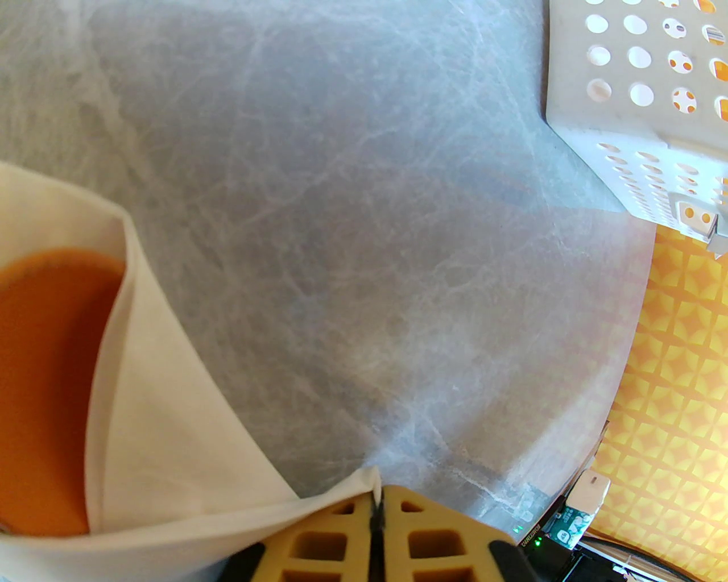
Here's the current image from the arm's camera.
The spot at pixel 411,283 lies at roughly 4 inches from the camera.
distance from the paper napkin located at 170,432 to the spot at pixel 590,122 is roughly 5 inches
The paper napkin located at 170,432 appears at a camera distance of 2 inches.
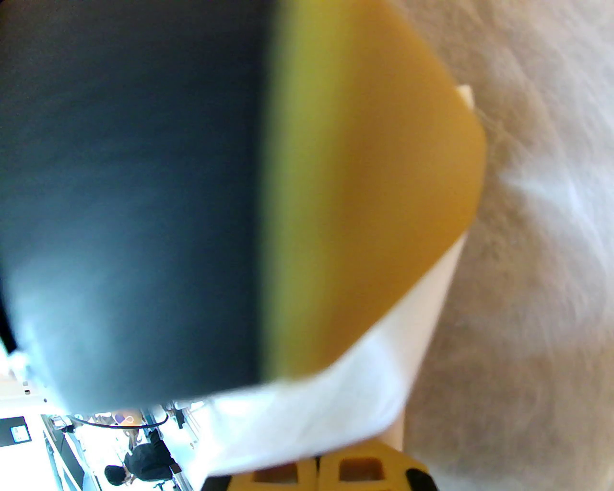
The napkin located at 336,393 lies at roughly 3 inches from the camera.
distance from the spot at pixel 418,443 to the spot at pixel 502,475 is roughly 1 inch
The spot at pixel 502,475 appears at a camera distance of 2 inches.
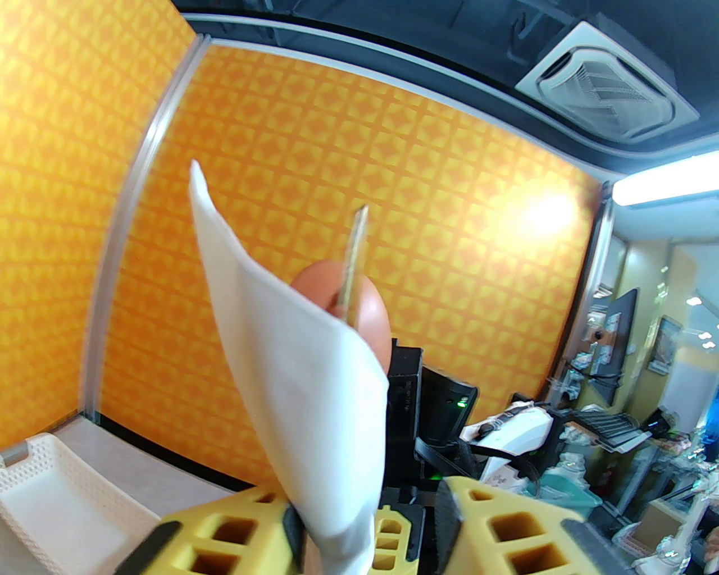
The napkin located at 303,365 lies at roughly 3 inches from the camera.
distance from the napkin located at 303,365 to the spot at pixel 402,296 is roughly 26 inches
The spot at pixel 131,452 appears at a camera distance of 25 inches.
